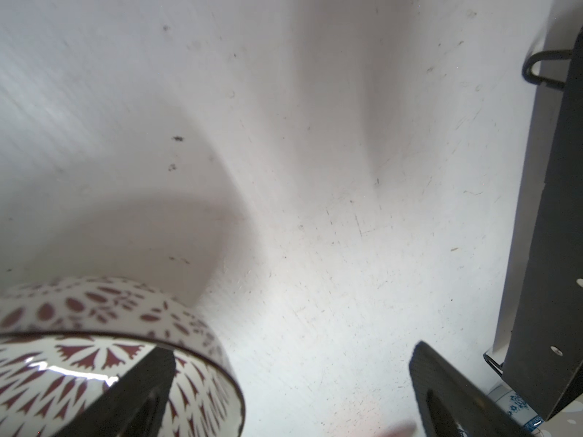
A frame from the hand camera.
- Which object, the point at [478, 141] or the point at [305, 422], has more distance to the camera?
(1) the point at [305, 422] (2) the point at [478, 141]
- 1
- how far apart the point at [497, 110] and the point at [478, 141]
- 1.9 centimetres
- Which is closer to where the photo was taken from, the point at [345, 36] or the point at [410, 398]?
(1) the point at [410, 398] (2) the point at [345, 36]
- 2
